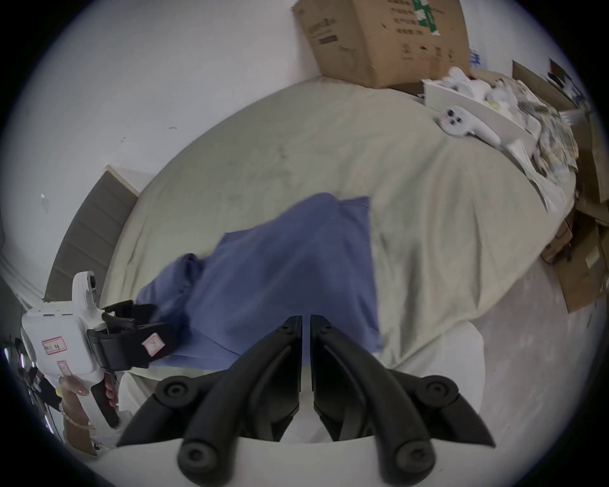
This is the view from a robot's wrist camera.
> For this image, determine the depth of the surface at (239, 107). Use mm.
about 797 millimeters
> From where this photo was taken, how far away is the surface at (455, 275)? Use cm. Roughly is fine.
about 13 centimeters
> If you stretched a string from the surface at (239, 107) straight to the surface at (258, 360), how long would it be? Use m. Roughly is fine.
about 1.17 meters
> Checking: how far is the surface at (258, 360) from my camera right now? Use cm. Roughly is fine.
about 6 centimeters
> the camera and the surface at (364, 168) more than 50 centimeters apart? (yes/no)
no
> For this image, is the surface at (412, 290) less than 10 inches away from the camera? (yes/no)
yes
